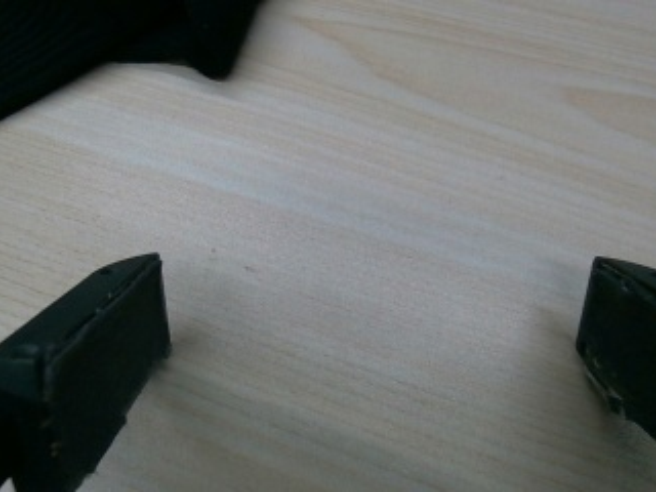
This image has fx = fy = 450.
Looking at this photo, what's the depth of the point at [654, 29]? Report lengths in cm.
The camera is 14.5 centimeters from the point at [654, 29].
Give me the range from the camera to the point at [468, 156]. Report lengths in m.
The depth is 0.122 meters.
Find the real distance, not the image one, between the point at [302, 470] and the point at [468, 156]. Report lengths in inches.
Close to 3.5 inches.
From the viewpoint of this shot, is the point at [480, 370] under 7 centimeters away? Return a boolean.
false
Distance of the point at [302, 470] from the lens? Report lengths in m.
Its depth is about 0.088 meters.
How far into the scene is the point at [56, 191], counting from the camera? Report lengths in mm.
It's 118 millimeters away.
